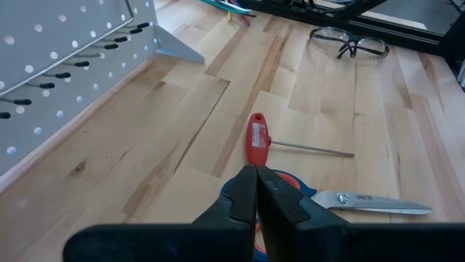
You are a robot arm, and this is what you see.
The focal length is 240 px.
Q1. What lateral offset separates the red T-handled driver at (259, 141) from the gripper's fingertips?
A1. 1.5cm to the right

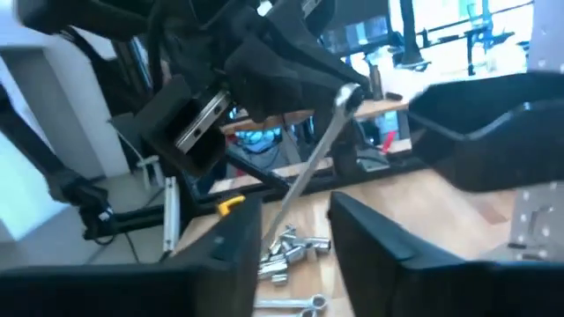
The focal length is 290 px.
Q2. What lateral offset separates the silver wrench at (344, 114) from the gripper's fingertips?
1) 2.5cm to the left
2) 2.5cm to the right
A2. 2)

